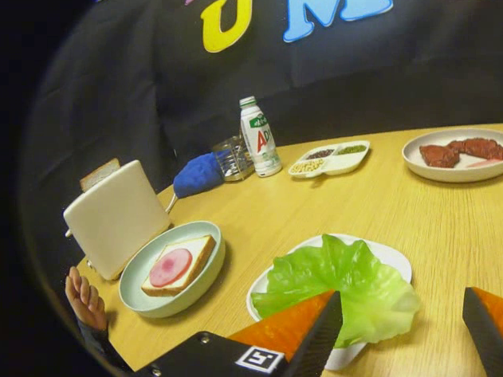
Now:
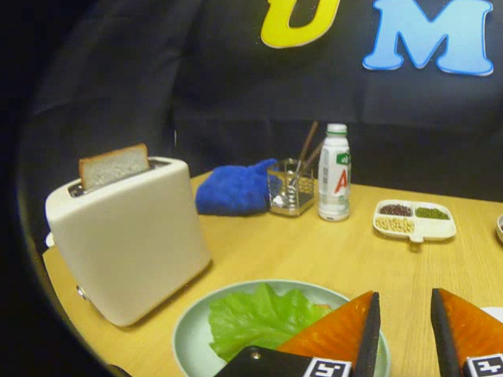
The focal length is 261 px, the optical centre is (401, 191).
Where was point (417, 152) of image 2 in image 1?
[348, 100]
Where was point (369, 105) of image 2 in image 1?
[296, 71]
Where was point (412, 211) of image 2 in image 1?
[333, 152]
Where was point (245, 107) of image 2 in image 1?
[210, 106]
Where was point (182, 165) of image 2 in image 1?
[134, 162]
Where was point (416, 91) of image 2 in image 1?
[331, 45]
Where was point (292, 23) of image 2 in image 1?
[223, 28]
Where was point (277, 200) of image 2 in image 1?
[228, 171]
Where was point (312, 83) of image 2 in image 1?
[250, 69]
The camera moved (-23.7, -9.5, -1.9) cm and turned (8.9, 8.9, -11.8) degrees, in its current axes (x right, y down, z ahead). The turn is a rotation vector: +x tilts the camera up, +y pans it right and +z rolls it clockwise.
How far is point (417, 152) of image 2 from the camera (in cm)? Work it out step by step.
In image 1: (348, 100)
Lens distortion: too large to triangulate
Estimated depth: about 68.8 cm
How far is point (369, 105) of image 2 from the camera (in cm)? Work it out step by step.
In image 1: (296, 71)
Lens distortion: too large to triangulate
Estimated depth: about 66.4 cm
